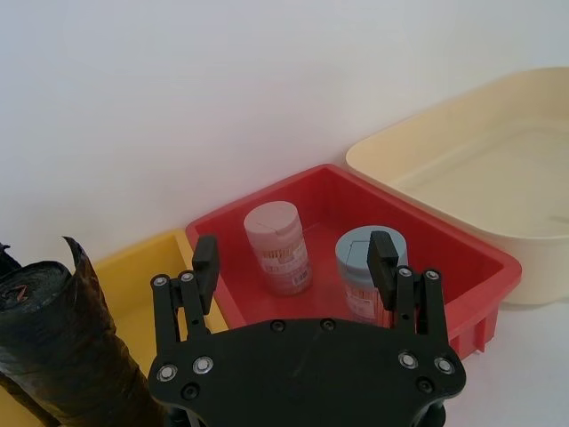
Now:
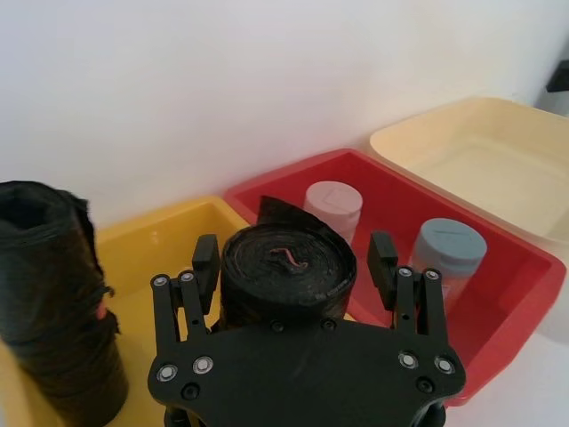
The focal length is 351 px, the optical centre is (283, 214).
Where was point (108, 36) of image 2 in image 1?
[41, 124]
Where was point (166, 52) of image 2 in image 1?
[93, 122]
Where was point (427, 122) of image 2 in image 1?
[438, 117]
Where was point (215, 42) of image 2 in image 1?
[136, 104]
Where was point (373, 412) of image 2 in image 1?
on the gripper
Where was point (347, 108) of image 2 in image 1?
[311, 125]
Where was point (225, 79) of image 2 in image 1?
[156, 131]
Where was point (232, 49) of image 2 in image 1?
[155, 105]
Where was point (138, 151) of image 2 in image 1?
[92, 202]
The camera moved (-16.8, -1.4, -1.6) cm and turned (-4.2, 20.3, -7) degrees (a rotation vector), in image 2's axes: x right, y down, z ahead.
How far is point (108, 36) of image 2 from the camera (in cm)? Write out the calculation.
Match in image 1: (41, 124)
Lens distortion: small
Corrected for the turn = (41, 124) rotated by (4.2, -20.3, 7) degrees = (-206, -3)
Disparity in x = -206 − 108 = -314 px
Pixels from centre = -206 − 283 = -489 px
Depth = (focal length × move right − pixels from centre × move ahead) / disparity = (351 × (-16.8) − (-489) × (-1.6)) / (-314) = (-5896.8 − 782.4) / (-314) = -6679.2 / (-314) = 21.3 cm
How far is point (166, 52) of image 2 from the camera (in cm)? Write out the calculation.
Match in image 1: (93, 122)
Lens distortion: small
Corrected for the turn = (93, 122) rotated by (4.2, -20.3, 7) degrees = (-105, 18)
Disparity in x = -105 − 166 = -271 px
Pixels from centre = -105 − 283 = -388 px
Depth = (focal length × move right − pixels from centre × move ahead) / disparity = (351 × (-16.8) − (-388) × (-1.6)) / (-271) = (-5896.8 − 620.8) / (-271) = -6517.6 / (-271) = 24.1 cm
